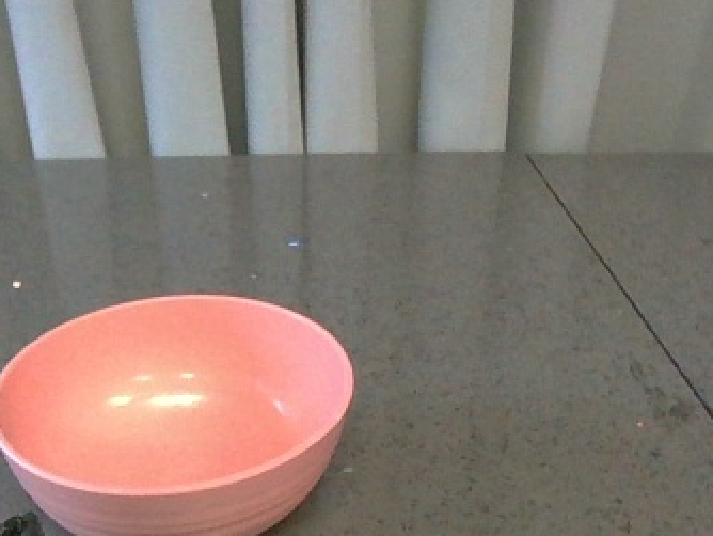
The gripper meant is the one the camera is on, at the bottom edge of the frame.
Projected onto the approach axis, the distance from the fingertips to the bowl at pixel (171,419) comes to 0.242 metres.
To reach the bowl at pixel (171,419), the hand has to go left.
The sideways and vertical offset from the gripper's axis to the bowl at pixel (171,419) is 0.065 metres to the left and 0.156 metres down.
